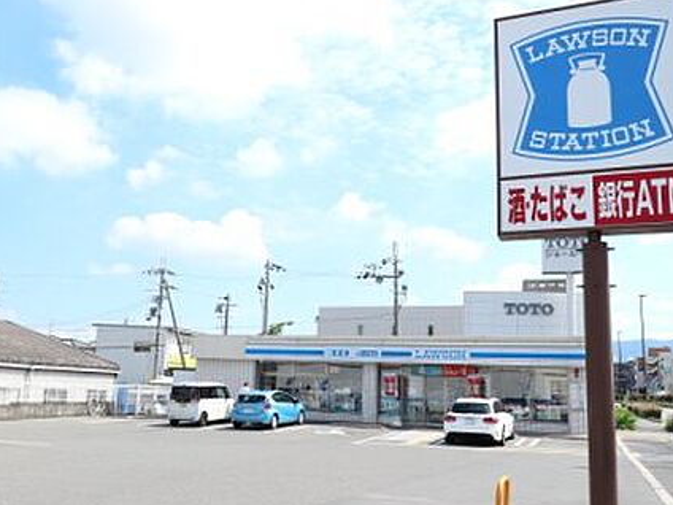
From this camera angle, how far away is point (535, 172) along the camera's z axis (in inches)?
338

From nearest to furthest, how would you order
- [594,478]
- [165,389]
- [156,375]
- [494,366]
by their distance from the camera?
[594,478], [494,366], [165,389], [156,375]

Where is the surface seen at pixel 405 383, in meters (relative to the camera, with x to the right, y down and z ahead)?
(3.05, 5.83, 33.61)

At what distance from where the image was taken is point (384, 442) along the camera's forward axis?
77.7ft

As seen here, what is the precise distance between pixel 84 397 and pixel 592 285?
33046 millimetres

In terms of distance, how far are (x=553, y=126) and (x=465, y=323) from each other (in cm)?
5480

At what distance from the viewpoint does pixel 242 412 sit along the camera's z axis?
92.0ft

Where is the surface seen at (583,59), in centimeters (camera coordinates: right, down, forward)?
(274, -214, 864)

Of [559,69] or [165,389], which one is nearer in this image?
[559,69]

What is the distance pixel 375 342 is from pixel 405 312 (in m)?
36.7

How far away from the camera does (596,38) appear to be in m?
8.65

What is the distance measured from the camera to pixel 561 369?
103 feet

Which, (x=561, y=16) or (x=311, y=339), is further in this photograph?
(x=311, y=339)

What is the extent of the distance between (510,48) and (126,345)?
67709 mm

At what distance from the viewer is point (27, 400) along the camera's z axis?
32.7 meters

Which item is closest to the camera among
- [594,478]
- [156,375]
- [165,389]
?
[594,478]

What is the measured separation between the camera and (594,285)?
8.06 m

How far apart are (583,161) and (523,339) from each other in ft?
78.3

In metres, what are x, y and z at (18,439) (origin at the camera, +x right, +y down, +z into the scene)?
(-8.93, 5.23, 20.56)

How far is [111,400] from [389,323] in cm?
3486

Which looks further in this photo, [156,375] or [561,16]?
[156,375]

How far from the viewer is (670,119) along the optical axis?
26.8ft

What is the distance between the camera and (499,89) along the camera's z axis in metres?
8.97
